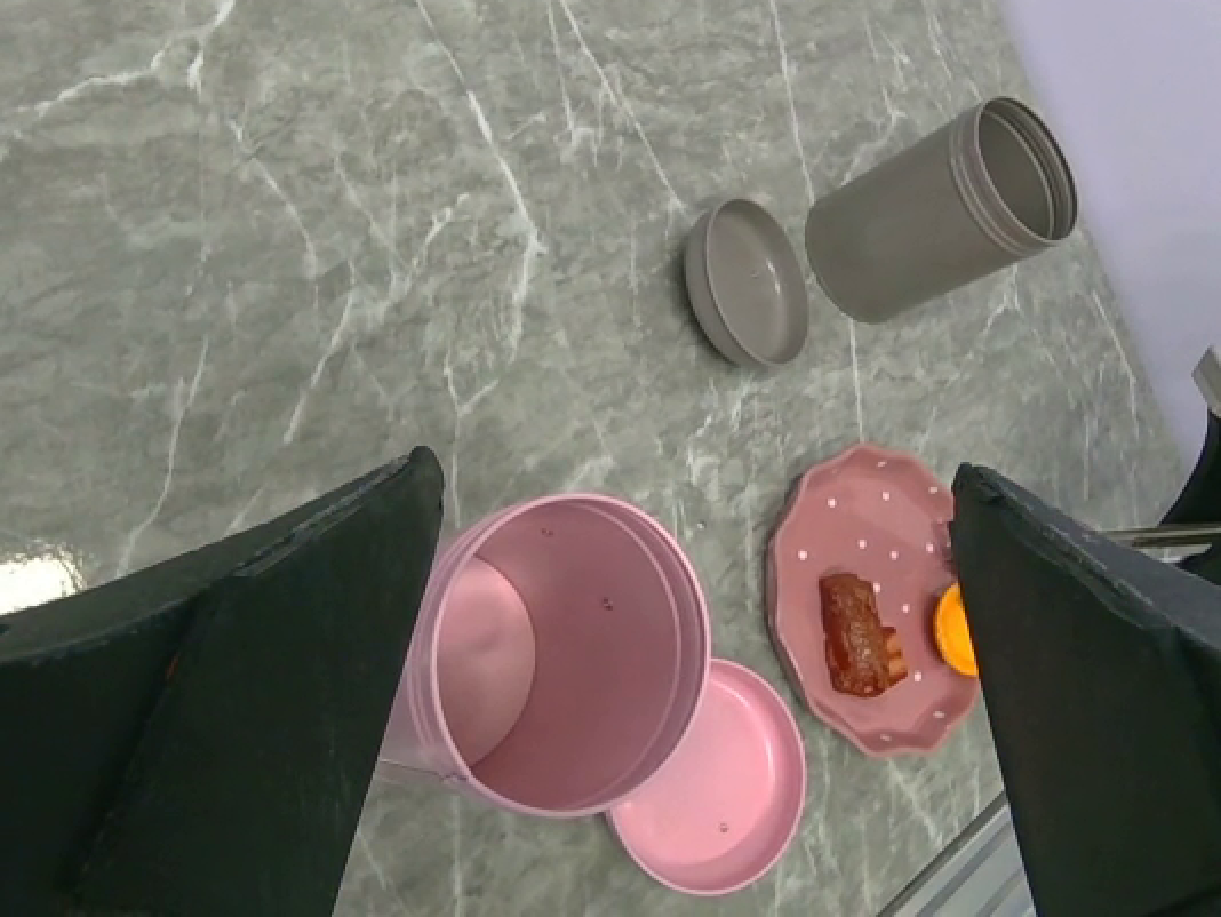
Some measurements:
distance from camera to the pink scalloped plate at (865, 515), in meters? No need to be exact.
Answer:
~0.60 meters
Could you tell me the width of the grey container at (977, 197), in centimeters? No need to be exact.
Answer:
~10 centimeters
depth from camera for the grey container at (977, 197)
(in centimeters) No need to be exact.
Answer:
~54 centimeters
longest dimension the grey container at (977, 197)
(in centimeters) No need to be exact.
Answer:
~18 centimeters
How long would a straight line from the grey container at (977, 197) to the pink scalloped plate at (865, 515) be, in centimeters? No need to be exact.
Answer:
~22 centimeters
